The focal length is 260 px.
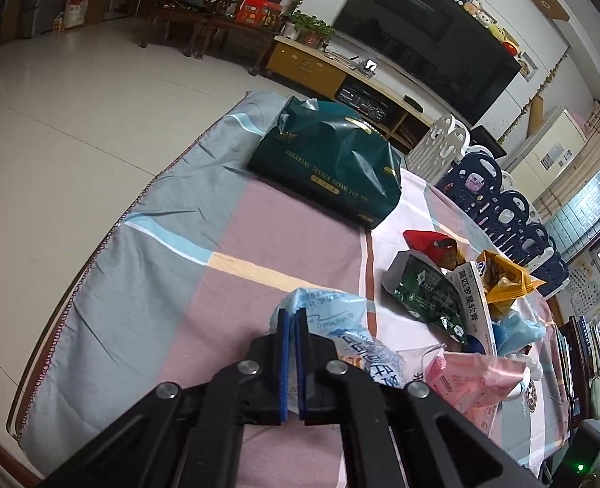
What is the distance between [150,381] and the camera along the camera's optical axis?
0.371ft

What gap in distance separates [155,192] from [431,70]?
262.1cm

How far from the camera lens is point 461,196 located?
1380 millimetres

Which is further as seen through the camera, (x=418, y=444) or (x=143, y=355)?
(x=143, y=355)

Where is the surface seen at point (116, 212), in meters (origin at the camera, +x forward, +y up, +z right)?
(0.700, 0.109, -0.597)

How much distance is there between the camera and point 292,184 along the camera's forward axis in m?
0.26

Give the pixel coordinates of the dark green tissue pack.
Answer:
[326, 161]

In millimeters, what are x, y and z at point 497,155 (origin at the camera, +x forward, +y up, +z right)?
(2029, 931, 2058)

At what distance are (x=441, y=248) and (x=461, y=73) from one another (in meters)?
2.54

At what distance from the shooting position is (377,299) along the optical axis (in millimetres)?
235

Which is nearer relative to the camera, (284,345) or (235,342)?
(284,345)

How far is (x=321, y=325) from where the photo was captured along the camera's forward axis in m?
0.13

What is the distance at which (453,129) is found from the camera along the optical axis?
4.692ft

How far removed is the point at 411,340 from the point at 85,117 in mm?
1503

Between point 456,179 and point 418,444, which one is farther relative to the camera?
point 456,179

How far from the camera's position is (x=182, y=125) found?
42.87 inches

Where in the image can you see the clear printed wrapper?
(335, 340)

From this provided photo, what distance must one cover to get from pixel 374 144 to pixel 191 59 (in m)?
2.21

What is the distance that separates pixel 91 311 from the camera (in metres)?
0.11
